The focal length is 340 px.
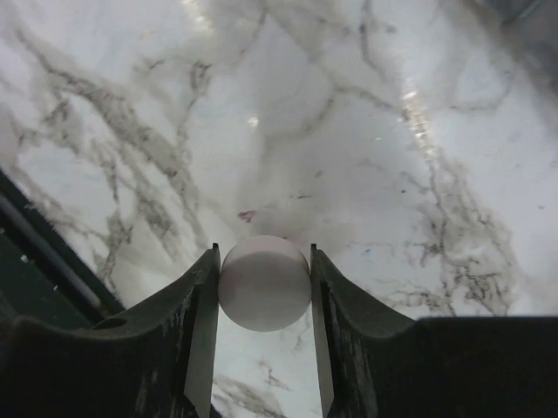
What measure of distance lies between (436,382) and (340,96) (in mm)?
127

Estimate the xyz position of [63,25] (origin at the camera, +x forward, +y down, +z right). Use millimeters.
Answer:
(141, -77, -91)

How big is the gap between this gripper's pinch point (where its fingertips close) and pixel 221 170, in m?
0.05

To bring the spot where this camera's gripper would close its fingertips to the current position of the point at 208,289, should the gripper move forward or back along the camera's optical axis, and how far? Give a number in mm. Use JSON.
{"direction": "back", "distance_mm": 47}

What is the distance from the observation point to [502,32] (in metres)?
0.12

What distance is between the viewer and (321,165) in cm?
15.7

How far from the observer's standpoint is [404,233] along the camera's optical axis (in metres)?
0.17

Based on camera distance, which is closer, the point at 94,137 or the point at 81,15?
the point at 81,15

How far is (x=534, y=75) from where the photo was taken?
12.9 cm

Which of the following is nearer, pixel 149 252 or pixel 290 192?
pixel 290 192

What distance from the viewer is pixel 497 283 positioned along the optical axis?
0.580 feet

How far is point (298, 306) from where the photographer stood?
14.3 centimetres

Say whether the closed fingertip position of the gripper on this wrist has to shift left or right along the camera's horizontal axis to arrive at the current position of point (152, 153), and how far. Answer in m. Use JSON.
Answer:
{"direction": "left", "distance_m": 0.056}

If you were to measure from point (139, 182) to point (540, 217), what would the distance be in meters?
0.19

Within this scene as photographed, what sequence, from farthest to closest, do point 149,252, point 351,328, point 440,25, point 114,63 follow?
point 149,252 → point 114,63 → point 440,25 → point 351,328

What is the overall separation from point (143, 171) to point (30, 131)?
58mm

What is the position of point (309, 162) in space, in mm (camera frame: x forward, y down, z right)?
(157, -22, 13)

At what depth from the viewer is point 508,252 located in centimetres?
16.7

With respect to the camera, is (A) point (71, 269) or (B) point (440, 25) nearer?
(B) point (440, 25)

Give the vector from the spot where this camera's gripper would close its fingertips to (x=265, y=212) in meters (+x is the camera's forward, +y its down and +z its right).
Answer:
(0.024, -0.019, -0.002)

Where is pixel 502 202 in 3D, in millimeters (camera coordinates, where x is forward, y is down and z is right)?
(155, -4, 101)

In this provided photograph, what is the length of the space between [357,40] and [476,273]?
0.13 metres

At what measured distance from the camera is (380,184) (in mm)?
158

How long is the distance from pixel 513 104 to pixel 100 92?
0.575ft

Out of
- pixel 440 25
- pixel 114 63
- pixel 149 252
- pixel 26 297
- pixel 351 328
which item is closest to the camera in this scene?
pixel 351 328

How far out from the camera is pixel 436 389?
0.105 feet

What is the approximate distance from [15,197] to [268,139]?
151 millimetres
